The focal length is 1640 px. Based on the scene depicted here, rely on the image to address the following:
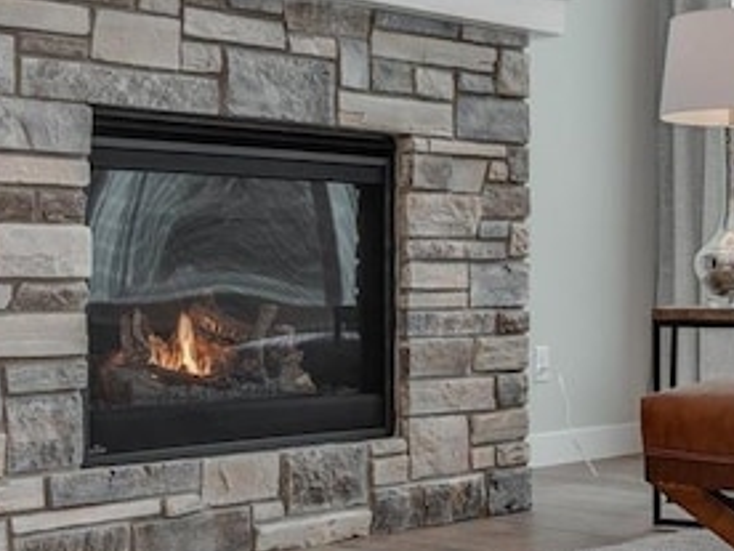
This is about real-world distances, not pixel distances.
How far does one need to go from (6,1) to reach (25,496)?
0.98 meters

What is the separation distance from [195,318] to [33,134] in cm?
66

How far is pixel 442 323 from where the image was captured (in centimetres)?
418

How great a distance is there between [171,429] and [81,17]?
0.92 m

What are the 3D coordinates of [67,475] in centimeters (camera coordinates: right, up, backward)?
(-61, -41, -335)

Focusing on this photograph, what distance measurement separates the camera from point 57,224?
3320 mm

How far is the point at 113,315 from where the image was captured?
3549mm

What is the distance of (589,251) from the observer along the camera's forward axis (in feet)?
17.7

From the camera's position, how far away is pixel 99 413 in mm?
3486

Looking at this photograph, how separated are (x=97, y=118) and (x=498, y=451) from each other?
4.90 feet

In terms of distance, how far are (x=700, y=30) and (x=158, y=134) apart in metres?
1.48

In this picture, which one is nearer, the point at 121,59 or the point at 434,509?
the point at 121,59

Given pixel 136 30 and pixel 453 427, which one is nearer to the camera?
pixel 136 30

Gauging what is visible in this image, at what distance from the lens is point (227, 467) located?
12.0 ft

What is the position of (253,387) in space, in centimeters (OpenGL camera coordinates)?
(-26, -26, -385)

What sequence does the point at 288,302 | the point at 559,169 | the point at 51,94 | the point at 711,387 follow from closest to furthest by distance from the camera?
the point at 711,387 → the point at 51,94 → the point at 288,302 → the point at 559,169

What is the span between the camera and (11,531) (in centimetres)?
324

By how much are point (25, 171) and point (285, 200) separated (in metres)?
0.81

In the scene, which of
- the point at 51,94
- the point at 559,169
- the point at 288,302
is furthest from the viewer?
the point at 559,169

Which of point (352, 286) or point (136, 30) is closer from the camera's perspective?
point (136, 30)

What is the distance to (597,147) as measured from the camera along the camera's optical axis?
17.8 feet

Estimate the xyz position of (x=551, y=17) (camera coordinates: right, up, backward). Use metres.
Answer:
(0.50, 0.70, -4.43)

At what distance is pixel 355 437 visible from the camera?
4034 millimetres
